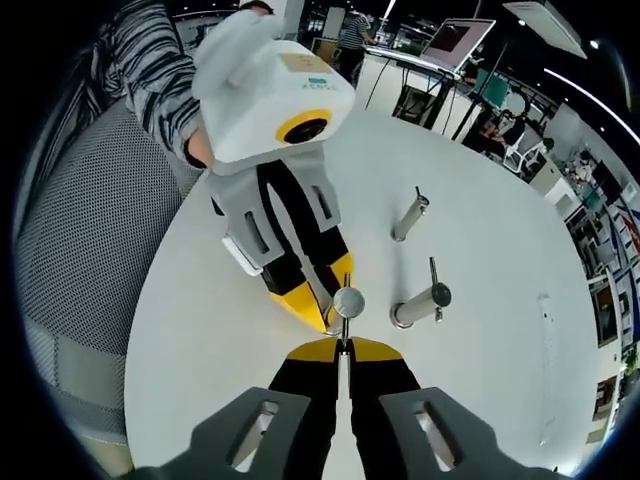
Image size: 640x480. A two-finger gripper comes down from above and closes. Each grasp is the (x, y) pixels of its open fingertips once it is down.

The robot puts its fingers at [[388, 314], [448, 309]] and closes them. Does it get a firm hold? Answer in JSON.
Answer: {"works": true}

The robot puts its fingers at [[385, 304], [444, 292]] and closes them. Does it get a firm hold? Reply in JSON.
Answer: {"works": true}

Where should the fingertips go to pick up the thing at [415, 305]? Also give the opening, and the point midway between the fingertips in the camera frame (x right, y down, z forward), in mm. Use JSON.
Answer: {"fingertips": [[389, 307], [447, 308]], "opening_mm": 58, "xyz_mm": [72, 53, 159]}

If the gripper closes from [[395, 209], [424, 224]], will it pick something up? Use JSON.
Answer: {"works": true}

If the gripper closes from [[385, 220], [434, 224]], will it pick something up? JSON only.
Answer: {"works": true}

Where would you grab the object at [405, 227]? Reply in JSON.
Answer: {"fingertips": [[386, 212], [431, 223]]}

